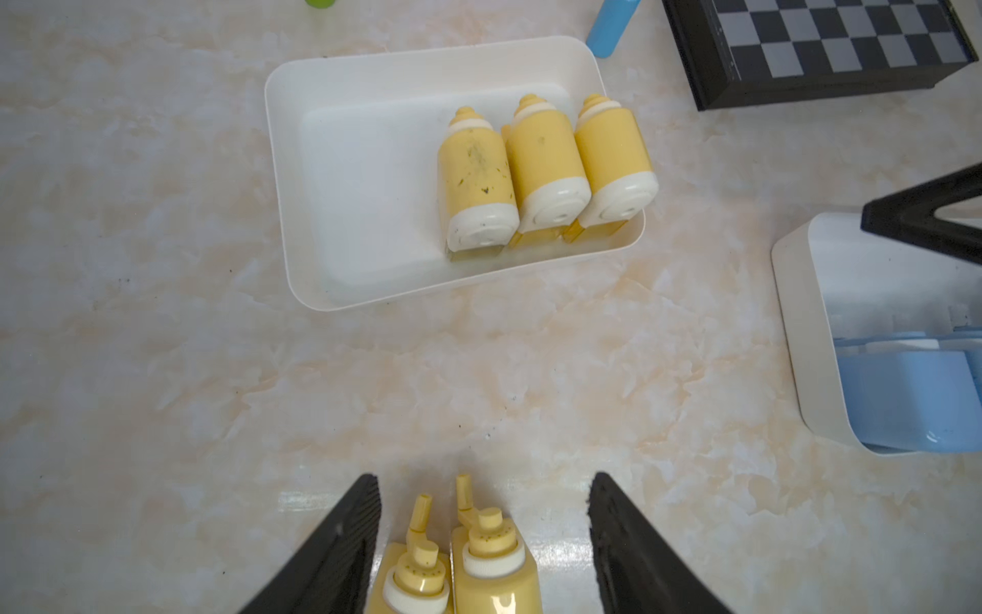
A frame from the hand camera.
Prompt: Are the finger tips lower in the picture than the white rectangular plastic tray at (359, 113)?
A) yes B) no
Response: A

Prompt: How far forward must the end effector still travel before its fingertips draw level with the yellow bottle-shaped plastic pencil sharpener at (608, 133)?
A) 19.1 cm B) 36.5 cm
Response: A

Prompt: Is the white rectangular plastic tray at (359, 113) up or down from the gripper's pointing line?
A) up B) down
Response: A

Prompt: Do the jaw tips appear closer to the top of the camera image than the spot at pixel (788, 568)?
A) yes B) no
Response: A

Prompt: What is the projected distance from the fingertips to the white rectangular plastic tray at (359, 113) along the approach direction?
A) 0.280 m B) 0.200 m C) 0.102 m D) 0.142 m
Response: A

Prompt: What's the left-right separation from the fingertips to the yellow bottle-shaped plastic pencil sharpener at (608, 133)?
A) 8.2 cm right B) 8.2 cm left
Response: A

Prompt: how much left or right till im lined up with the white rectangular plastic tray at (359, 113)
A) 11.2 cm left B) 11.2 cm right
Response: A

